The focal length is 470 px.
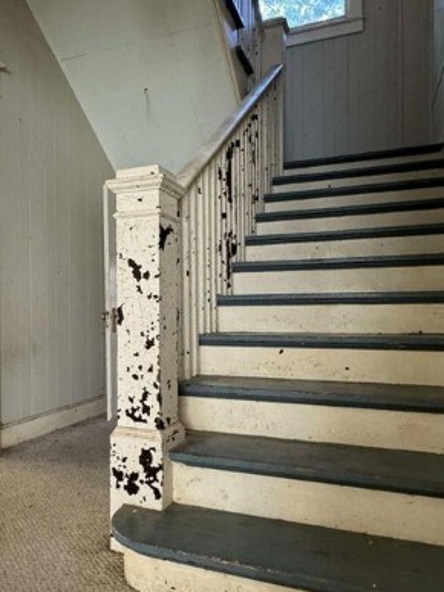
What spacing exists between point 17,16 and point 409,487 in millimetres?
3193

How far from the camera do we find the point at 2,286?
8.64 feet

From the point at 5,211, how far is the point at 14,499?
161cm

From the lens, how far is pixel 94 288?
350 centimetres

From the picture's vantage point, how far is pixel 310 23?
456 cm

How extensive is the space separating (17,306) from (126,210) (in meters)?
1.62

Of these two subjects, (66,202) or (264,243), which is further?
(66,202)

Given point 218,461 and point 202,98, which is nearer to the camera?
point 218,461

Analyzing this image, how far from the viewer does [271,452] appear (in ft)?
4.73

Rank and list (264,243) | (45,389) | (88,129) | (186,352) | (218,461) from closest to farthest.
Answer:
(218,461), (186,352), (264,243), (45,389), (88,129)

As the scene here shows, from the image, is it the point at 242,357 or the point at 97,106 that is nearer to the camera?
the point at 242,357

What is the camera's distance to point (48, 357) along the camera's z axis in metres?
2.97

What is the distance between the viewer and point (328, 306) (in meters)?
1.93

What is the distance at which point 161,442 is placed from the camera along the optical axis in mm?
1413

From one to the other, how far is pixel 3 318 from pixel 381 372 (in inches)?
80.7

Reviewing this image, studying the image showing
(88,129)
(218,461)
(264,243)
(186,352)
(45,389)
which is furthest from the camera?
(88,129)

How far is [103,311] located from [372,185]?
199 cm

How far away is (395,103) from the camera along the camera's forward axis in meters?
4.29

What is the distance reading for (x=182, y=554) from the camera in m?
1.19

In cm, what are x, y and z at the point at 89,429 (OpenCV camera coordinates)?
(-88, 88, 301)

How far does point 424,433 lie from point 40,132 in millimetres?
2747

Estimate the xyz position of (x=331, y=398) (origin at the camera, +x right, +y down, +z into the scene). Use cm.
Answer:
(33, 33, 151)

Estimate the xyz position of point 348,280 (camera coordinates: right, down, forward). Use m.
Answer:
(0.54, -0.06, 2.13)
